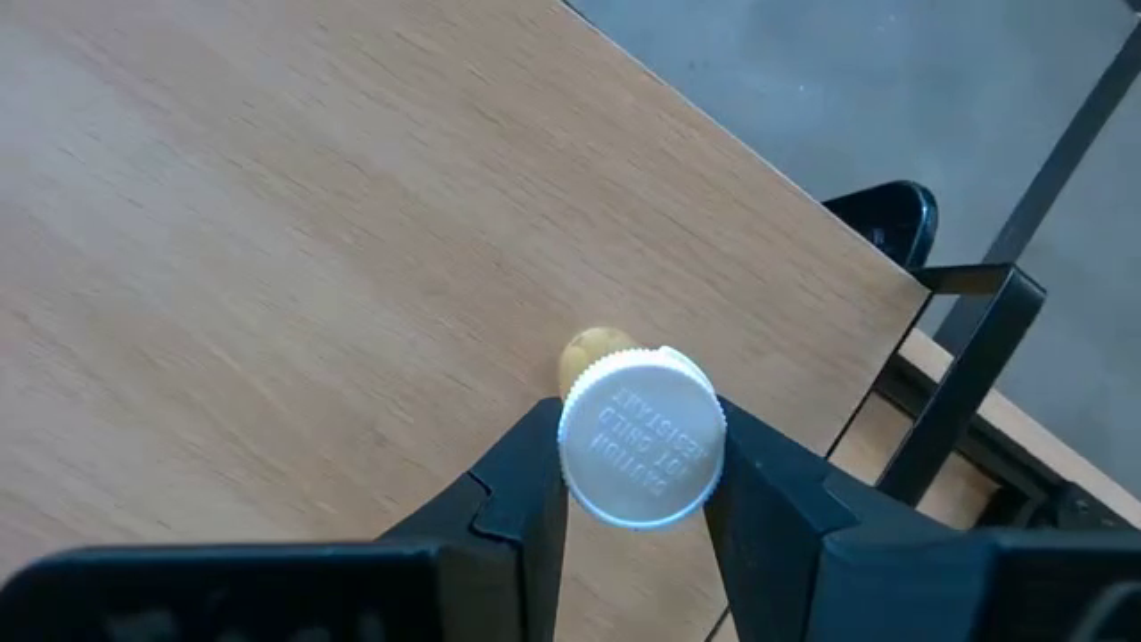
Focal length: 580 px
[INFO] the white cap near (644,416) real width: 2.5 cm
[INFO] the white cap near (644,416) depth value: 8.4 cm
